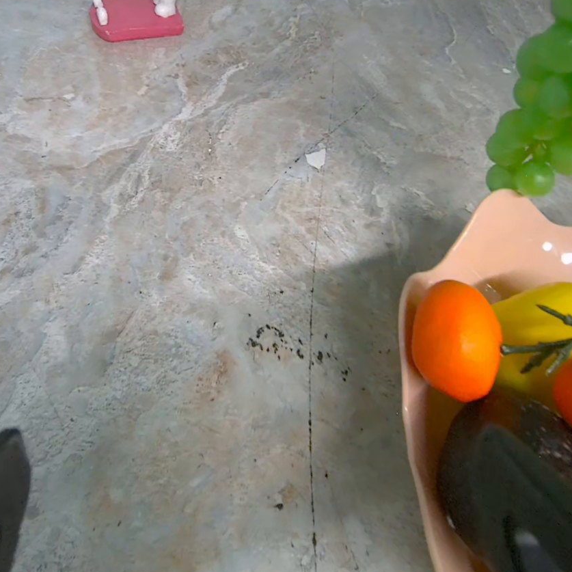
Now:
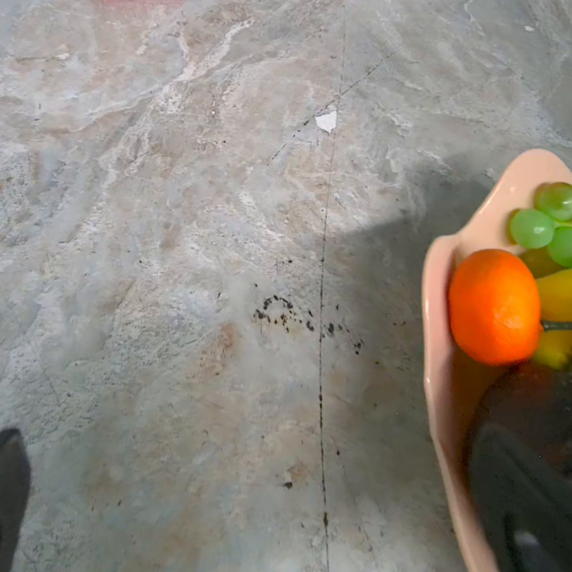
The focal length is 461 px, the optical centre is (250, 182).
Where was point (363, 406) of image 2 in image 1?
[350, 431]
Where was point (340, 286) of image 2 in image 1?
[329, 316]
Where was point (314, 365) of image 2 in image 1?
[304, 391]
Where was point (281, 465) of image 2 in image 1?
[273, 487]
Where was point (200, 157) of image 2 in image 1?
[197, 192]
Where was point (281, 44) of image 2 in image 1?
[273, 85]
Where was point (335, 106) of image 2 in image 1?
[325, 144]
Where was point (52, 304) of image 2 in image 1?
[56, 333]
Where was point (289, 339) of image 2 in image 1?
[280, 366]
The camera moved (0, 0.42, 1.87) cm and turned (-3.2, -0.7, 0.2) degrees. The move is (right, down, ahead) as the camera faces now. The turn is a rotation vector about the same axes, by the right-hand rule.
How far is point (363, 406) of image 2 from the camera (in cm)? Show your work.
Match in image 1: (350, 431)
Lens distortion: small, but non-square pixels can throw off triangulation
Estimated depth ≈ 22.0 cm
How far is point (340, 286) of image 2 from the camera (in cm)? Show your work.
Match in image 1: (329, 316)
Lens distortion: small, but non-square pixels can throw off triangulation
Estimated depth ≈ 25.5 cm
